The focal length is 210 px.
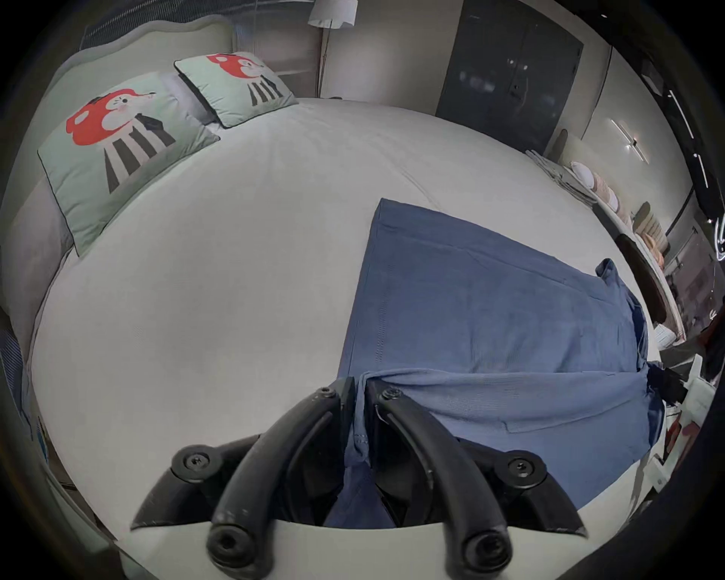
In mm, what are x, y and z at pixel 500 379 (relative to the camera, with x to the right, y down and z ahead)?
(112, 73, 141)

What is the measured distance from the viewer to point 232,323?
0.465ft

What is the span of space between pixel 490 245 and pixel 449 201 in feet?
0.289

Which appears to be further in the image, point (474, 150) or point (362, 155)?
point (474, 150)

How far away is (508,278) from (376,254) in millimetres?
152

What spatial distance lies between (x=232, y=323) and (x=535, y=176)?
2.938 feet

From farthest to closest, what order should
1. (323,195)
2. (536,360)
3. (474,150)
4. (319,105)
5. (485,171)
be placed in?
(319,105) > (474,150) > (485,171) > (323,195) > (536,360)

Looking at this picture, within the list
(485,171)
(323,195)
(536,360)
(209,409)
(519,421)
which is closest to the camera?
(209,409)

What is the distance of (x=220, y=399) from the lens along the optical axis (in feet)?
0.364

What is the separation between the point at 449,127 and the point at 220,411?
997 millimetres

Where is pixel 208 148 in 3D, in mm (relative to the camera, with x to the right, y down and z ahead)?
(-360, -327, 340)

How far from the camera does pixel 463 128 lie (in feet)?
2.353

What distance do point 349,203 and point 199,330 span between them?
7.84 inches

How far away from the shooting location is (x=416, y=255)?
7.76 inches

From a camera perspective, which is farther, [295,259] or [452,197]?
[452,197]

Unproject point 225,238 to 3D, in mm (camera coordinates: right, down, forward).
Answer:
(-141, -53, 188)

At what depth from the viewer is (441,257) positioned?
19.9 cm

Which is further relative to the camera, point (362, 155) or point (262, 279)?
point (362, 155)

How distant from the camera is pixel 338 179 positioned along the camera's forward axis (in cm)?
26.3

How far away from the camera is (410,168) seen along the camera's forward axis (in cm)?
31.3

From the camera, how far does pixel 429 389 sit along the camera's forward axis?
13.9 cm

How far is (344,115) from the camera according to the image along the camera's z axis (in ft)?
1.743

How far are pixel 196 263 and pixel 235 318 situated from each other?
0.084m
